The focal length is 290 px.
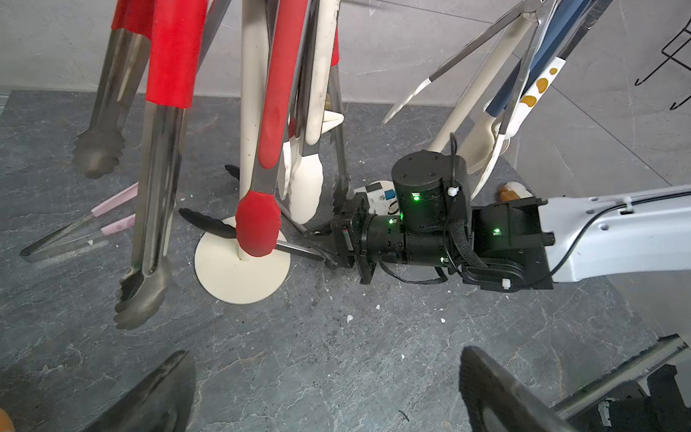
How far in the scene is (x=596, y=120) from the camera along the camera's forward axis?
70.5 cm

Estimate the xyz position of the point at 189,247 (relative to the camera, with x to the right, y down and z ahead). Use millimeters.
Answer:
(-235, 44, 413)

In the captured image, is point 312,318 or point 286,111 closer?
point 286,111

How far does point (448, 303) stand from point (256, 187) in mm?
422

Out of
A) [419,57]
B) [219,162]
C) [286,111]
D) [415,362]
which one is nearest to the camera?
[286,111]

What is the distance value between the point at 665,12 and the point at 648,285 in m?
0.521

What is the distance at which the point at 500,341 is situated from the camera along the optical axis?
1.621 feet

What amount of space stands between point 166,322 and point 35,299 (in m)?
0.150

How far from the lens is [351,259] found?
0.376m

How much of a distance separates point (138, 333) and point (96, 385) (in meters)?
0.057

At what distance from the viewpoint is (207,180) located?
488 mm

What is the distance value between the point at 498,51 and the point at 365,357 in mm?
408

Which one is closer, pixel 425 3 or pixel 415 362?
pixel 415 362

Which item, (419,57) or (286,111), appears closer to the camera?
(286,111)

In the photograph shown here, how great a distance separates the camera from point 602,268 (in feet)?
0.885

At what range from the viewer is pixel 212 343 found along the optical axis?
0.355m

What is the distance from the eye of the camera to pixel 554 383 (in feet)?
1.579

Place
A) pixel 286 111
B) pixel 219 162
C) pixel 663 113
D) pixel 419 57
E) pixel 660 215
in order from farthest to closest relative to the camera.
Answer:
pixel 419 57 → pixel 663 113 → pixel 219 162 → pixel 660 215 → pixel 286 111

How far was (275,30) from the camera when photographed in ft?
0.506

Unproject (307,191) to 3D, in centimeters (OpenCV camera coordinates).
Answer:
(-3.6, -2.2, 26.5)

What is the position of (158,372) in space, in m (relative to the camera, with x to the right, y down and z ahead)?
(-0.053, 0.041, 0.079)

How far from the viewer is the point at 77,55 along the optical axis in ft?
1.628

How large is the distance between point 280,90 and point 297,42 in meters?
0.026
